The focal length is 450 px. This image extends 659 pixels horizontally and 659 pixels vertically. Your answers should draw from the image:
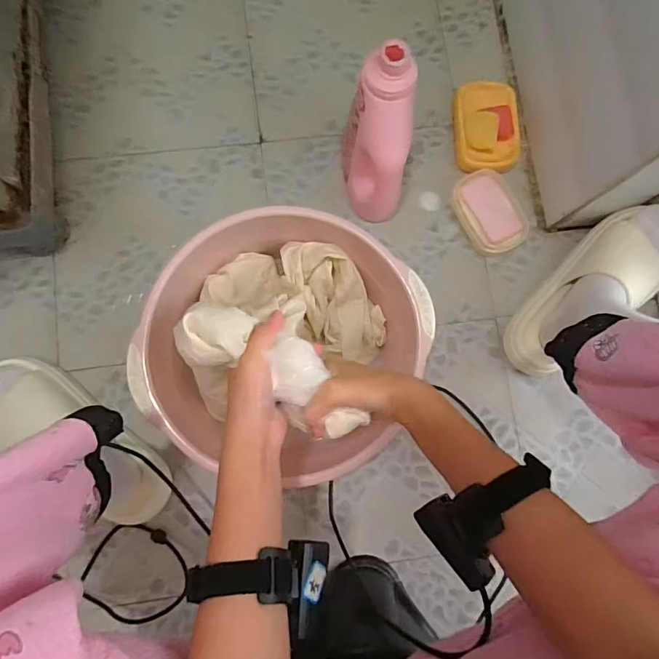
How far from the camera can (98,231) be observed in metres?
0.642

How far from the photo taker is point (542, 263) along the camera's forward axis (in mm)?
635

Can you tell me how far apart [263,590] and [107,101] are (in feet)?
2.286

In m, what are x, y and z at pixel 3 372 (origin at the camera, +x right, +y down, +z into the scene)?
(-0.408, 0.054, 0.564)

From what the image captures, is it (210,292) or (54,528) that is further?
(210,292)

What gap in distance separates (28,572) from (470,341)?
543 mm

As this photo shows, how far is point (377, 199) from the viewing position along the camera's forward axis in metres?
0.600

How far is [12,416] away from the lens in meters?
0.556

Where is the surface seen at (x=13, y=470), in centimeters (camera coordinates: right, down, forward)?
(-20.2, 9.0, 28.8)

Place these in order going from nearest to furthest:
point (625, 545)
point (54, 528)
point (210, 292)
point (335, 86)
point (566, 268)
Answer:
point (625, 545) < point (54, 528) < point (210, 292) < point (566, 268) < point (335, 86)

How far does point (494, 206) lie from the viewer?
0.651 metres

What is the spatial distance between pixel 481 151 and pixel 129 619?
0.783 meters

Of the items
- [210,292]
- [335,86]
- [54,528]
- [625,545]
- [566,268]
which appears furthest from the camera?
[335,86]

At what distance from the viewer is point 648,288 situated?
1.890ft

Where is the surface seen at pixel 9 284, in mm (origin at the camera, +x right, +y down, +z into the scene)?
(-442, -62, 622)

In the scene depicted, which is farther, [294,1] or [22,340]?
[294,1]

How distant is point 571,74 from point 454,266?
0.270 metres

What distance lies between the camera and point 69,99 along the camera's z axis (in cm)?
66.6

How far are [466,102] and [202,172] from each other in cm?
39.9

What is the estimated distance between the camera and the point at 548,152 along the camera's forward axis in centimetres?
62.7

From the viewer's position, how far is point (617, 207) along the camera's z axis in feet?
1.964

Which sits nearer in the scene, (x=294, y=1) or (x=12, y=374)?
(x=12, y=374)

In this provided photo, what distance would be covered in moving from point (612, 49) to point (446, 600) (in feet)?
2.220
